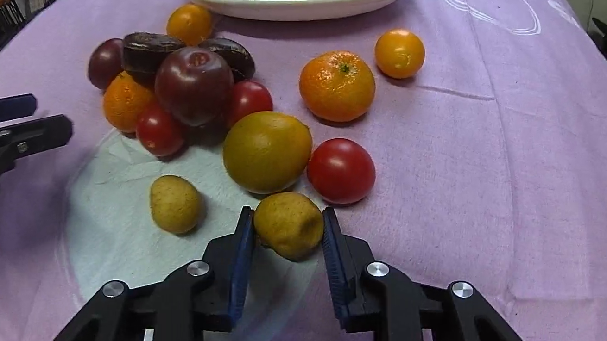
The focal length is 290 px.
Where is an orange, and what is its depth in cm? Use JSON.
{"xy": [337, 82], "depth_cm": 14.5}
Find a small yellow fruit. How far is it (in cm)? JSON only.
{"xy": [288, 221], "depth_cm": 10.7}
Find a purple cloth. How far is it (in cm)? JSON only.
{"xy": [515, 184], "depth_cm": 12.9}
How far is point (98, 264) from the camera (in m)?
0.114
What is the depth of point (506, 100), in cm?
16.8
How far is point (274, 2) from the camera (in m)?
0.181
